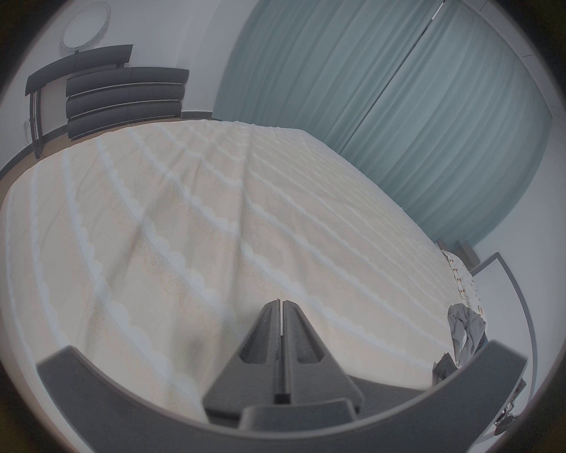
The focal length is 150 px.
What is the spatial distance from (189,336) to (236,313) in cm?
4.8

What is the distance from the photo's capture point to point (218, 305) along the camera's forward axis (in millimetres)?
127

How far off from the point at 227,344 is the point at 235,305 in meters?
0.038

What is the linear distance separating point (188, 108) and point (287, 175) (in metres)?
1.972

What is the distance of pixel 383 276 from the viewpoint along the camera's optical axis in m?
0.282

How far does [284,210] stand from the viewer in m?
0.269

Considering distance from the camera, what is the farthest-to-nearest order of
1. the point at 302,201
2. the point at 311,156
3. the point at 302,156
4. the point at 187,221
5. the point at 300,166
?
the point at 311,156 → the point at 302,156 → the point at 300,166 → the point at 302,201 → the point at 187,221

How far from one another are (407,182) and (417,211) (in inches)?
11.84

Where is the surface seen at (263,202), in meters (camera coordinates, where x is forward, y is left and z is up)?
(0.258, 0.032, 0.040)

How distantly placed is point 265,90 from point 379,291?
1.834 m

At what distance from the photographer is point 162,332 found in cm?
9.2

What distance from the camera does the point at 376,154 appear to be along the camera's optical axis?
1066mm

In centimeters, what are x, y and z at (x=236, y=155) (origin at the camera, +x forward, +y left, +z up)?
(32.4, 10.4, 16.2)

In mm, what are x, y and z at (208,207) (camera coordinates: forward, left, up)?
(199, 102, 26)

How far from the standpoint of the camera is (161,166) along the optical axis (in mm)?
204

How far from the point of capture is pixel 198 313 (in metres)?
0.116

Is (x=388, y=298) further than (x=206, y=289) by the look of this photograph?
Yes

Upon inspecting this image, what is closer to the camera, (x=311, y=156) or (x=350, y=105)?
(x=311, y=156)

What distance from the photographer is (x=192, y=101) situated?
51.60 inches

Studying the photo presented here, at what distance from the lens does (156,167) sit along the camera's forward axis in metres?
0.196

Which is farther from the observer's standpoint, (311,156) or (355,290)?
(311,156)

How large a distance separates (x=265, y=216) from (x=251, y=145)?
0.278 meters

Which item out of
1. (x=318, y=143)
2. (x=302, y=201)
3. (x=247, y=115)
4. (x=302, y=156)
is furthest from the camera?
(x=247, y=115)
